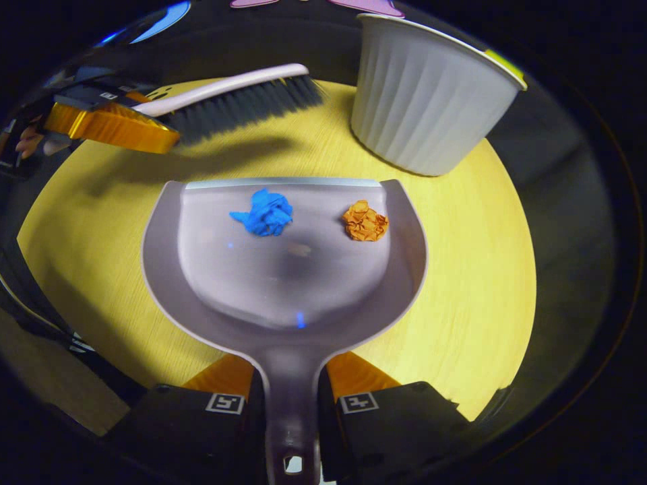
How far is the orange paper ball located at <365, 221> from where the picture was taken, in cm?
Answer:
Roughly 18.7 centimeters
Estimate depth: pixel <396, 362>. (in cm)
Answer:
Roughly 16.1 centimeters
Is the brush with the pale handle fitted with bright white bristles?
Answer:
No, the bristles of the brush are dark.
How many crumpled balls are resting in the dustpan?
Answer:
There are two crumpled balls in the dustpan.
Need the farther of pixel <385, 159> and the white ribbed garbage bin located at <422, 108> from the camera.
Answer:
Pixel <385, 159>
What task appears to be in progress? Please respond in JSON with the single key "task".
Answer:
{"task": "collecting crumpled waste with a dustpan and brush, apparently to empty it into a bin"}
Along the viewing direction, how far away is the blue paper ball located at <265, 213>, in cm?
Answer:
Roughly 17.4 centimeters
